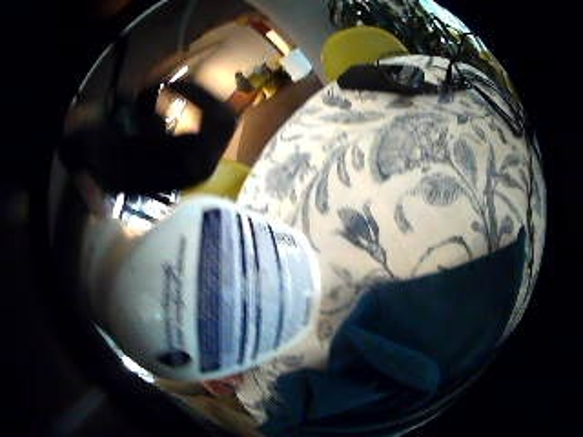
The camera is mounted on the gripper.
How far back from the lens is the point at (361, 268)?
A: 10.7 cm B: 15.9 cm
A
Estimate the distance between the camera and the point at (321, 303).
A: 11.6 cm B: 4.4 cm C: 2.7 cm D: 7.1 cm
A
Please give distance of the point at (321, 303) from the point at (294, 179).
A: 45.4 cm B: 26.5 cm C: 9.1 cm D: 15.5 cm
D
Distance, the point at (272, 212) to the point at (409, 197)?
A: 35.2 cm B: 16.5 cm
B
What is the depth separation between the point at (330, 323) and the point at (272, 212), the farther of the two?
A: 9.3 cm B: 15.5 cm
A
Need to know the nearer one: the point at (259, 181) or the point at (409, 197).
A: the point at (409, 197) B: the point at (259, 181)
A
